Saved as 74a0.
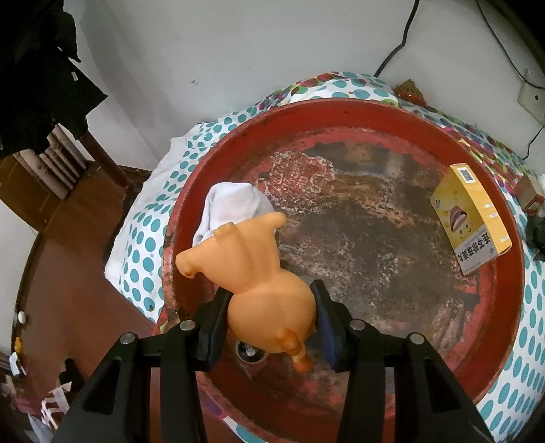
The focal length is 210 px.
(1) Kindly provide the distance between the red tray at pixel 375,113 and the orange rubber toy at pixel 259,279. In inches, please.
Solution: approximately 9.3 inches
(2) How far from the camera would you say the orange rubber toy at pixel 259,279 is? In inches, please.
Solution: approximately 3.6 inches
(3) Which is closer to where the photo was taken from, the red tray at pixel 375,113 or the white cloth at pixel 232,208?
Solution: the white cloth
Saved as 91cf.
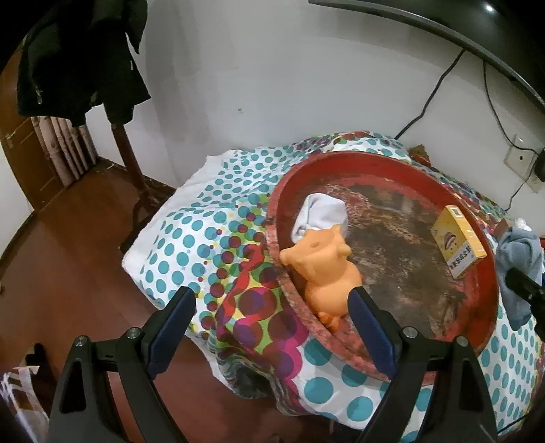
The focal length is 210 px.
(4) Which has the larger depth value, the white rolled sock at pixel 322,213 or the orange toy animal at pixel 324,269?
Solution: the white rolled sock
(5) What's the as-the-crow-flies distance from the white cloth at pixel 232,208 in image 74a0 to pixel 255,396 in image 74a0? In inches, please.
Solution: approximately 4.8 inches
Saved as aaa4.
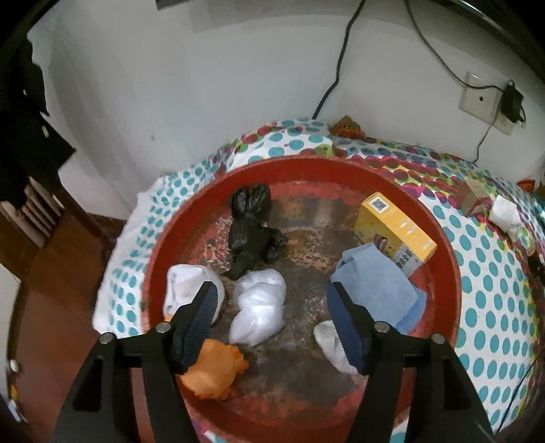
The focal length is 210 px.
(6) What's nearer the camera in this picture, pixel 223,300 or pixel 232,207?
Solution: pixel 223,300
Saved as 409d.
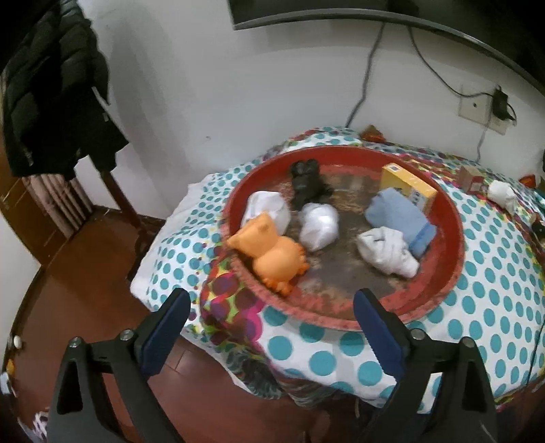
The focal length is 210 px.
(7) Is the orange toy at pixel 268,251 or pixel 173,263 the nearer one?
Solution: the orange toy at pixel 268,251
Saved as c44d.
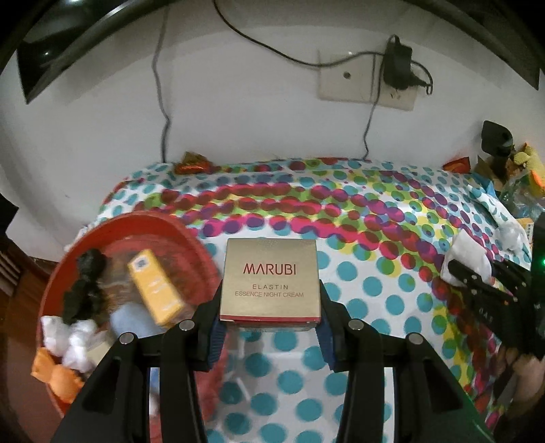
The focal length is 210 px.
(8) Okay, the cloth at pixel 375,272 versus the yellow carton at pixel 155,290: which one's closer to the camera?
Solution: the yellow carton
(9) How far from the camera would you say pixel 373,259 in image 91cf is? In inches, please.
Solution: approximately 8.4 inches
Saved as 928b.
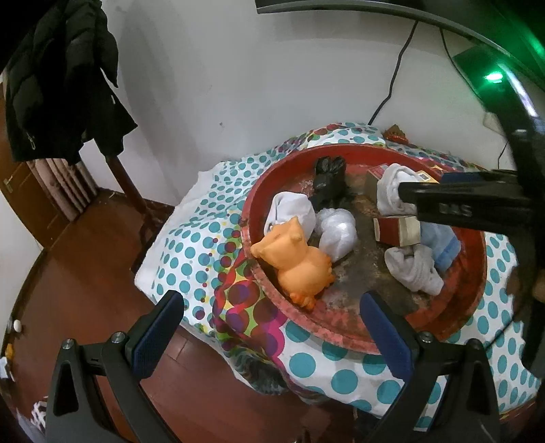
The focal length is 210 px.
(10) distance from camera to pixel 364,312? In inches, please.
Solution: approximately 3.9 inches
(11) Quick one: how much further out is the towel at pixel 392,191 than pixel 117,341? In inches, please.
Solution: approximately 5.2 inches
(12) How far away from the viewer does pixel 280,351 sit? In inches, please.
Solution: approximately 6.8 inches
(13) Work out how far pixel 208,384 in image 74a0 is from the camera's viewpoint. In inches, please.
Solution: approximately 3.5 inches
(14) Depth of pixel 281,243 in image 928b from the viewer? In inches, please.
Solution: approximately 6.6 inches
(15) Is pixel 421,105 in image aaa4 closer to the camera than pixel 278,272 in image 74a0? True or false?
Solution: false
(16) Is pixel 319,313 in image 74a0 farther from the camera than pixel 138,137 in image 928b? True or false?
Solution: false
